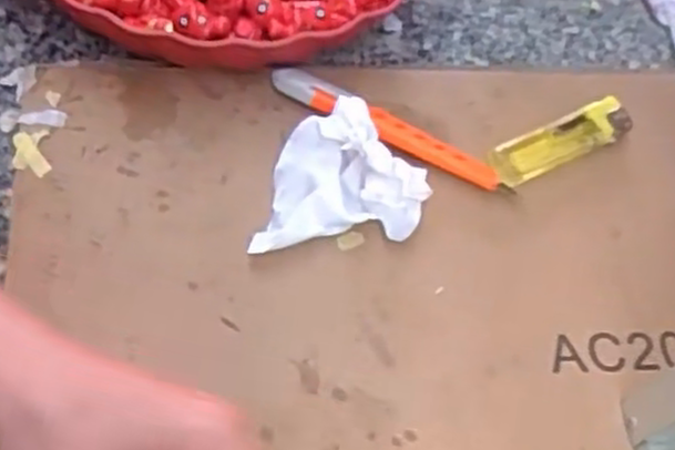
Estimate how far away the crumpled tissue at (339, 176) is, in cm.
38.1
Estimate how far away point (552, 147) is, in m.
0.416
